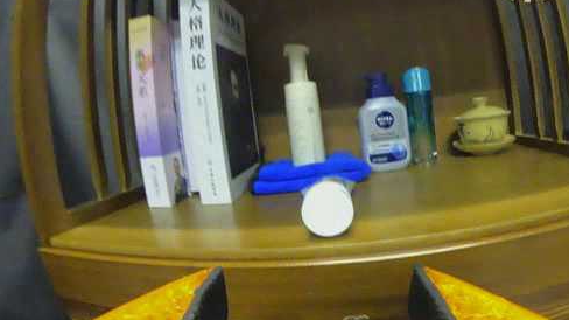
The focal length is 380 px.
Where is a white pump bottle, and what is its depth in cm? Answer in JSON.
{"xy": [301, 99], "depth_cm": 46.6}
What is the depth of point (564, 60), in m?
0.368
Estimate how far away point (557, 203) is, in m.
0.241
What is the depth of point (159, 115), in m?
0.378
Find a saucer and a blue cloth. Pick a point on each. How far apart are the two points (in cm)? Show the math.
Saucer: pixel (462, 146), depth: about 48.6 cm
Blue cloth: pixel (281, 175), depth: about 41.1 cm
Difference across the image: about 23.2 cm
Depth difference = 48.6 - 41.1 = 7.5 cm
Total distance = sqrt(difference across the image^2 + depth difference^2) = sqrt(23.2^2 + 7.5^2) = 24.4 cm
